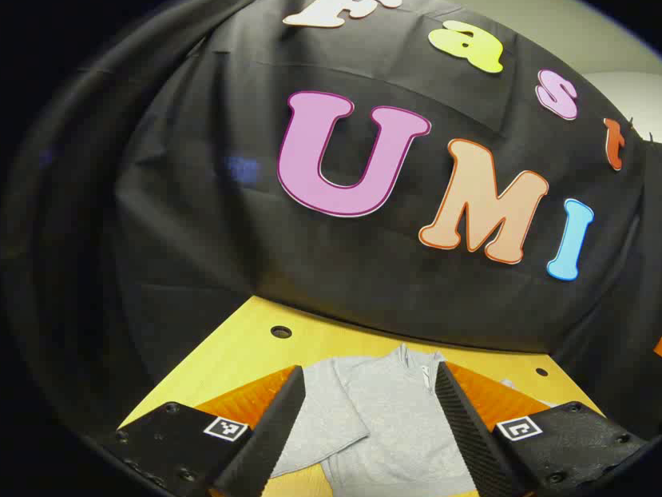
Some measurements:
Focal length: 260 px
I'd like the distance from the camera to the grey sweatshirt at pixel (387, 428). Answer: Estimated at 32.1cm.
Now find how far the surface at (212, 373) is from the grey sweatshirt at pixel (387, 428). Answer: The distance is about 32.6cm.
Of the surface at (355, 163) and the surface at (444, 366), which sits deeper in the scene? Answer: I'd go with the surface at (355, 163).
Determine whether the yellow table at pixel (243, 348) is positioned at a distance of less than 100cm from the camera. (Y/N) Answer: Y
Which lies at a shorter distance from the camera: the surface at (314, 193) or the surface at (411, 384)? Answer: the surface at (411, 384)
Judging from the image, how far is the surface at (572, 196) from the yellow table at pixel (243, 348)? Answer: Looks like 95.0cm.
